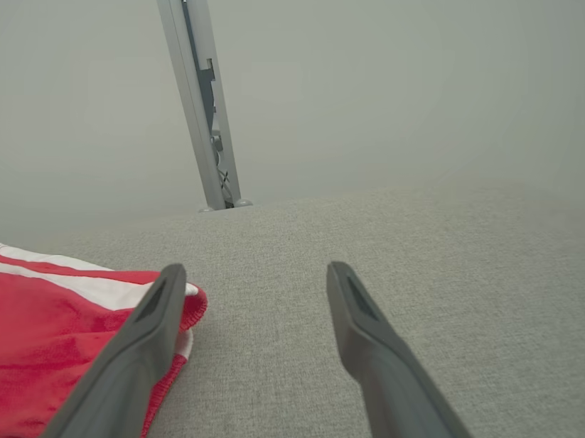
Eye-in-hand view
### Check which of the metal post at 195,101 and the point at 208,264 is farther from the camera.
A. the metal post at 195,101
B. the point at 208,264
A.

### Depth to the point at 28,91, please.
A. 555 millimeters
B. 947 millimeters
A.

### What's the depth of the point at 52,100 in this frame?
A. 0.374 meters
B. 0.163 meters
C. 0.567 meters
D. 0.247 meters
C.

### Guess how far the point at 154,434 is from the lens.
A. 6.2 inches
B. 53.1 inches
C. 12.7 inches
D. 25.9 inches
A.

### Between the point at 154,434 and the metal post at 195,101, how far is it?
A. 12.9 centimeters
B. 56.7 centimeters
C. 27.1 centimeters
B.

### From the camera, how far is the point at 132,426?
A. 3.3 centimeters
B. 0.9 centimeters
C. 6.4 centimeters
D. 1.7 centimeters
C.

